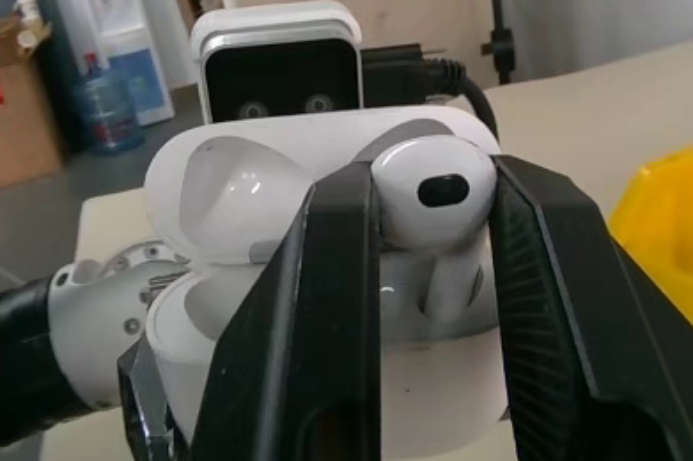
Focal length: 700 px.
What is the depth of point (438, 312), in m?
0.10
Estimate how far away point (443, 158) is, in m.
0.10
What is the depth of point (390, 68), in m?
0.20
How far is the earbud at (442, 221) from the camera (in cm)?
10.2
